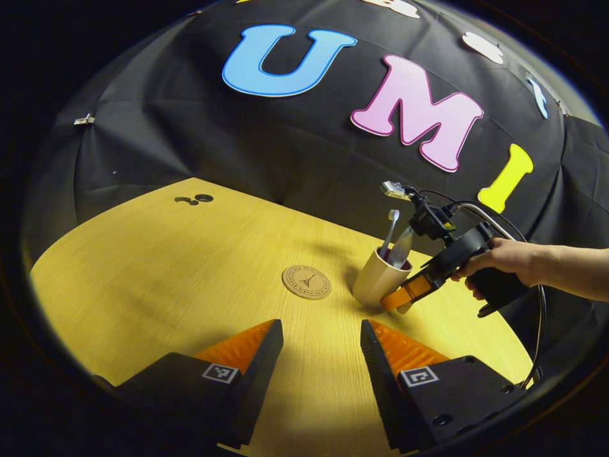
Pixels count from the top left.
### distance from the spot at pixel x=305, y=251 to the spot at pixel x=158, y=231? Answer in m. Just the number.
0.298

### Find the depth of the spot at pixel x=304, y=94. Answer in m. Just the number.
0.396

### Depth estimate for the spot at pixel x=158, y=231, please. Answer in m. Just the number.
0.298

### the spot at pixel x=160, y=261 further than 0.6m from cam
no

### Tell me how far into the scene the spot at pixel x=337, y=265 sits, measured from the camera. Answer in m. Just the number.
0.406

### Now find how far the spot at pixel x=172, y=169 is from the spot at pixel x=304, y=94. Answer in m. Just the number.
0.466

